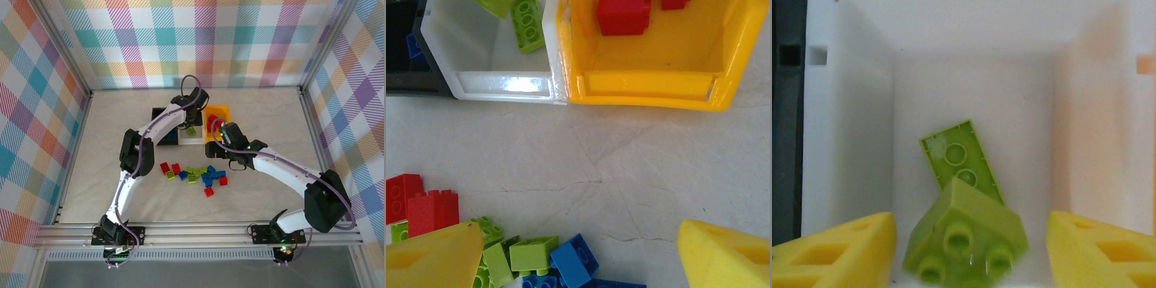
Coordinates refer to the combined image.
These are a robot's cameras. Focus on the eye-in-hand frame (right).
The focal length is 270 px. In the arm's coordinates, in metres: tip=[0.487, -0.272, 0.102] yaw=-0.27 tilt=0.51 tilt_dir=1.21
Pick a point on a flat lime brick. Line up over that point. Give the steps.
Flat lime brick: pixel (960, 160)
Where the gripper would land: (970, 226)
Error right in the image ~ -0.002 m
Error up in the image ~ 0.017 m
Image right, in the arm's axes = (cos(yaw), sin(yaw)) = (cos(-0.27), sin(-0.27)) = (0.964, -0.267)
Image up, in the arm's axes = (-sin(yaw), cos(yaw)) = (0.267, 0.964)
Move = error right * image right + error up * image up = -0.002 * (0.964, -0.267) + 0.017 * (0.267, 0.964) = (0.003, 0.017) m
Target = tip + move = (0.487, -0.272) + (0.003, 0.017) = (0.490, -0.255) m
Distance to move = sqrt(0.003**2 + 0.017**2) = 0.017 m
Lined up before the move (within 0.02 m)? 0.017 < 0.02, so yes
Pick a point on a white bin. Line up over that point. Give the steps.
White bin: pixel (856, 28)
Where the gripper would land: (970, 226)
Error right in the image ~ -0.044 m
Error up in the image ~ 0.074 m
Image right, in the arm's axes = (cos(yaw), sin(yaw)) = (cos(-0.27), sin(-0.27)) = (0.964, -0.267)
Image up, in the arm's axes = (-sin(yaw), cos(yaw)) = (0.267, 0.964)
Move = error right * image right + error up * image up = -0.044 * (0.964, -0.267) + 0.074 * (0.267, 0.964) = (-0.023, 0.083) m
Target = tip + move = (0.487, -0.272) + (-0.023, 0.083) = (0.464, -0.189) m
Distance to move = sqrt((-0.023)**2 + 0.083**2) = 0.086 m
Lined up before the move (within 0.02 m)? 0.086 >= 0.02, so no
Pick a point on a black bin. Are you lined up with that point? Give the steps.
Black bin: pixel (783, 116)
Where the gripper would land: (970, 226)
Error right in the image ~ -0.063 m
Error up in the image ~ 0.037 m
Image right, in the arm's axes = (cos(yaw), sin(yaw)) = (cos(-0.27), sin(-0.27)) = (0.964, -0.267)
Image up, in the arm's axes = (-sin(yaw), cos(yaw)) = (0.267, 0.964)
Move = error right * image right + error up * image up = -0.063 * (0.964, -0.267) + 0.037 * (0.267, 0.964) = (-0.051, 0.052) m
Target = tip + move = (0.487, -0.272) + (-0.051, 0.052) = (0.436, -0.220) m
Distance to move = sqrt((-0.051)**2 + 0.052**2) = 0.073 m
Lined up (within 0.02 m)? 0.073 >= 0.02, so no
